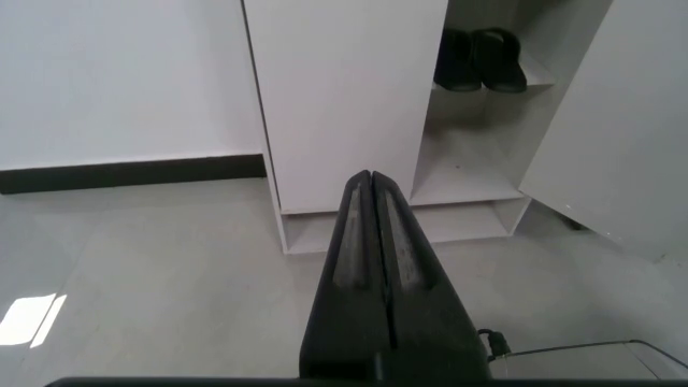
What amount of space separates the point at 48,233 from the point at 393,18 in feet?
2.816

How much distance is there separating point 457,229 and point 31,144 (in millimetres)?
959

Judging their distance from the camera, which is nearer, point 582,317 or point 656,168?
point 656,168

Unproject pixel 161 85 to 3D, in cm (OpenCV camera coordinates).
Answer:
(-37.2, -22.6, 72.2)

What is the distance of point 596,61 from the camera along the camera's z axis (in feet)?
1.611

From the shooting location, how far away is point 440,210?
31.91 inches

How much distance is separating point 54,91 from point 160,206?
0.307 meters

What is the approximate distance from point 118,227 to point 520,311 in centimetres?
86.8

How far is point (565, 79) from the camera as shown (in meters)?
0.545

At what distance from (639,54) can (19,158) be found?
46.16 inches

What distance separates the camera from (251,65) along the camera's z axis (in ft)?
1.414

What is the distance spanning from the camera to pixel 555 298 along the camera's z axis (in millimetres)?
685

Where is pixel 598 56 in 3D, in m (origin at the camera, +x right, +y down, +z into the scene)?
(0.352, -0.193, 0.487)

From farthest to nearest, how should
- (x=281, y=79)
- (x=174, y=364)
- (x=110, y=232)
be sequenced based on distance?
1. (x=110, y=232)
2. (x=174, y=364)
3. (x=281, y=79)

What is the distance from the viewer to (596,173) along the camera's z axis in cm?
55.9

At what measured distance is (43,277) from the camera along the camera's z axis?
70.7cm

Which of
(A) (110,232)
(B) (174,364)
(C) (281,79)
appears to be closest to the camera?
(C) (281,79)

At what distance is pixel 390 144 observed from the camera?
553mm

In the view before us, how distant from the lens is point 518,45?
0.594m

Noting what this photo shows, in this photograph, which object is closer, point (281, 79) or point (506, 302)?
point (281, 79)

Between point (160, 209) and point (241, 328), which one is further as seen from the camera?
point (160, 209)

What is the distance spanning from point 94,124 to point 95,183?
177 mm

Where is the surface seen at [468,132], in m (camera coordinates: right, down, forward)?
(0.288, -0.146, 0.817)
